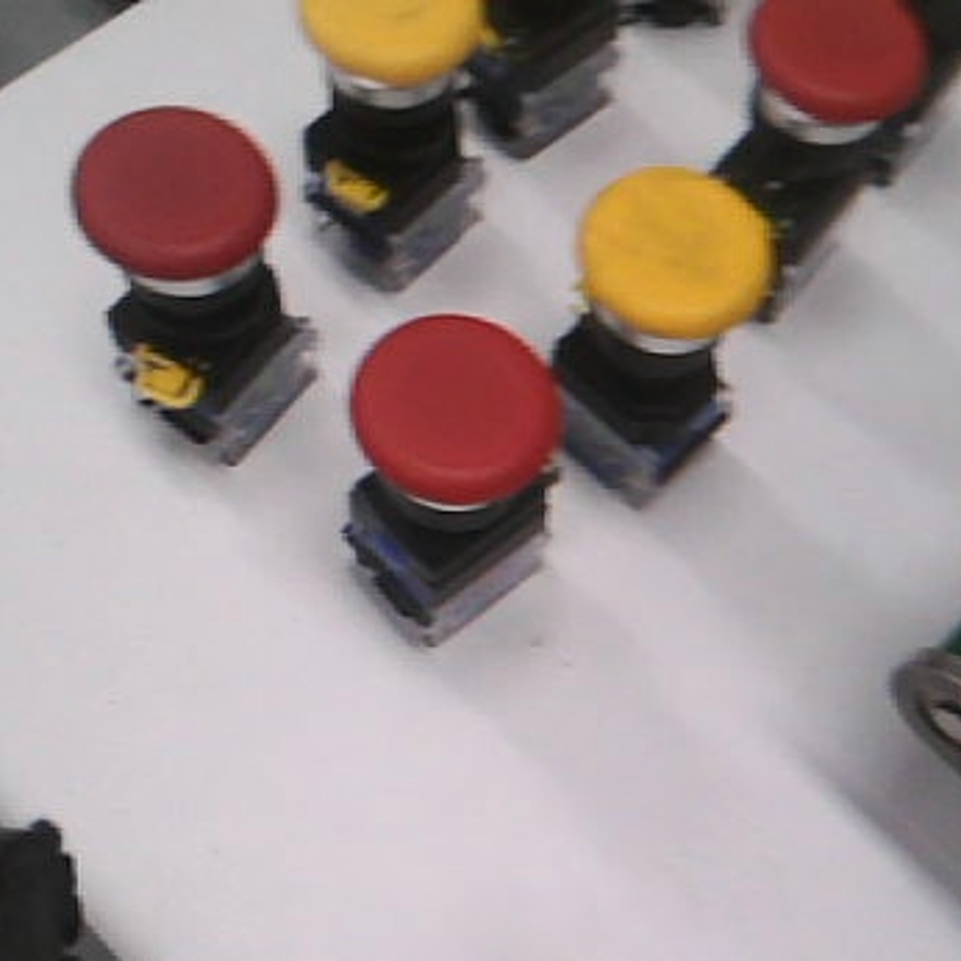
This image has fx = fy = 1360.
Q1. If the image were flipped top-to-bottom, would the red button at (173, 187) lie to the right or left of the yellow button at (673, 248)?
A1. left

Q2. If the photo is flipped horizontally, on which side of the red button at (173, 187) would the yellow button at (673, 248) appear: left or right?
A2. left

